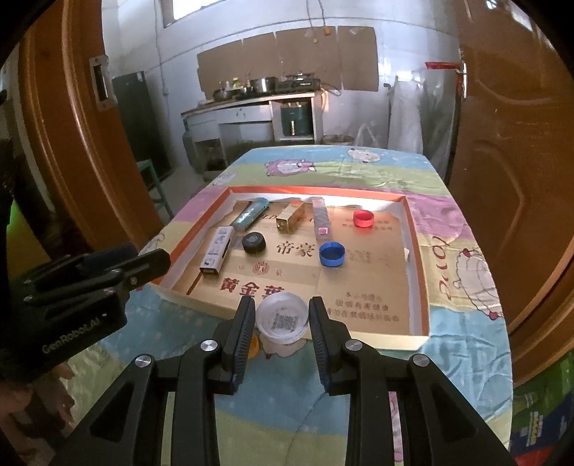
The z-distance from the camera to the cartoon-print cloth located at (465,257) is 238 millimetres.
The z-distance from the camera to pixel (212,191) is 454 millimetres.
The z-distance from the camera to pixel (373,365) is 66 millimetres.
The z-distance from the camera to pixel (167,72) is 1880 millimetres.
